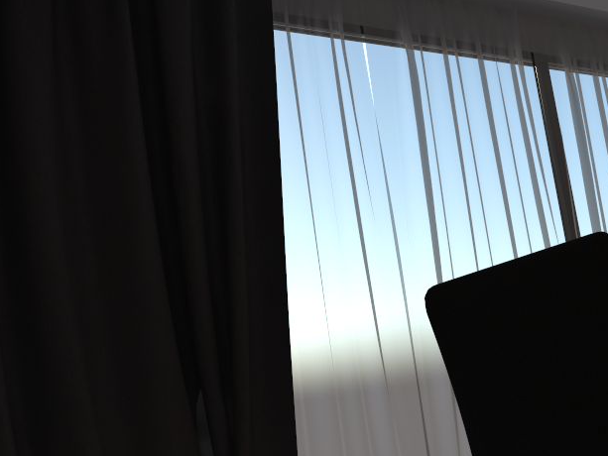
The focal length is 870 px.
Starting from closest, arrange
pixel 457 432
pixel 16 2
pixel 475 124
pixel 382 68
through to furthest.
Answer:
pixel 16 2, pixel 457 432, pixel 382 68, pixel 475 124

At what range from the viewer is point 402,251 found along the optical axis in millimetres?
3762

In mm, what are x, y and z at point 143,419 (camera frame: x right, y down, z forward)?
(-511, 616, 2900)

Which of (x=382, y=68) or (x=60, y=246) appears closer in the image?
(x=60, y=246)

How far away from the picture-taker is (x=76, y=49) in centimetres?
310

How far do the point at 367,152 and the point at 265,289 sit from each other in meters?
0.89

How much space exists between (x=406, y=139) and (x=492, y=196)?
21.0 inches

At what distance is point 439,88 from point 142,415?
2.10 metres

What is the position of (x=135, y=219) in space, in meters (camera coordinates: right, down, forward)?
(-0.56, -0.03, 2.99)

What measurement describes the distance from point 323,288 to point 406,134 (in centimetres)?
87

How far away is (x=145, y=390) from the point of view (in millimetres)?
2912

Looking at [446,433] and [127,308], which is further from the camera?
[446,433]

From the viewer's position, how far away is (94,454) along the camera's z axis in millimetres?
2737

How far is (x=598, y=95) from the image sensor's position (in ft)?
15.3

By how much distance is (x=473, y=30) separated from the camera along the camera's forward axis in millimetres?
4297

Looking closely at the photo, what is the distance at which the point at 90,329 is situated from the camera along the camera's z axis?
2912 mm

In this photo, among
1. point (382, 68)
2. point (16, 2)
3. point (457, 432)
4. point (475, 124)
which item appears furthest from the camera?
point (475, 124)

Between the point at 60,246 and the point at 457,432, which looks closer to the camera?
the point at 60,246

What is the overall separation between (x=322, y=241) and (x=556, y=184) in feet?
4.72

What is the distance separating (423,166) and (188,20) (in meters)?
1.23

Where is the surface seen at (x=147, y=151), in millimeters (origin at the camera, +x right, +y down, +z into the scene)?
(-555, -276, 3212)

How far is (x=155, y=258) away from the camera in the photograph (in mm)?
3009

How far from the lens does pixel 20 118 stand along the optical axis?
9.42 ft
